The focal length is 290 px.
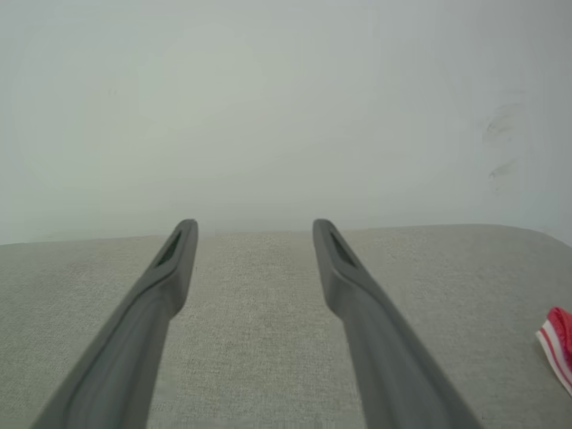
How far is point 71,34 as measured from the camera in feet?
1.695

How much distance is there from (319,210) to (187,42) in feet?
1.395

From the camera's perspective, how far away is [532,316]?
289 mm

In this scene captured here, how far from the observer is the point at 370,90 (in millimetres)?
548

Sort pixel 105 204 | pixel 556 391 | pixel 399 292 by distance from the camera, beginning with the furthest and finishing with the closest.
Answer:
pixel 105 204 > pixel 399 292 > pixel 556 391

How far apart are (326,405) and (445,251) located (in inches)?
10.55

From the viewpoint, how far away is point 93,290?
34.9 centimetres

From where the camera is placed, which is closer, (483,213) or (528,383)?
(528,383)

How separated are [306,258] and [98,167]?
0.555 meters

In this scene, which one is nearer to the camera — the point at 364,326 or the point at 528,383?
the point at 364,326

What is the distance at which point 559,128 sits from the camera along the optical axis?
0.563 metres

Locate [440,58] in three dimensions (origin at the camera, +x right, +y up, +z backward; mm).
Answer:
(264, 268, -522)

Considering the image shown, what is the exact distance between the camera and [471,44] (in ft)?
1.678

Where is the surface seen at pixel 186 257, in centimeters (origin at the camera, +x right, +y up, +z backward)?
(-3.2, -1.4, -9.0)

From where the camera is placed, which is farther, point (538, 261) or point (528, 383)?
point (538, 261)

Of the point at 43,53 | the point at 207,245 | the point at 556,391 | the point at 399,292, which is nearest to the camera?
the point at 556,391

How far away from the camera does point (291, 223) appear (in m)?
0.675

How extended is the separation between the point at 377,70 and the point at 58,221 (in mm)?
841

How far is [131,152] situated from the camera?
61.9 centimetres

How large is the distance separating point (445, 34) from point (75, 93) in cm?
71.6

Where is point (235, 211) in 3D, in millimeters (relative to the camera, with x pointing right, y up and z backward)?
(-118, 6, -668)

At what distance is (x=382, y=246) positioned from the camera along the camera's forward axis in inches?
16.32

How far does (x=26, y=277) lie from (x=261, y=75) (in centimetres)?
51.5
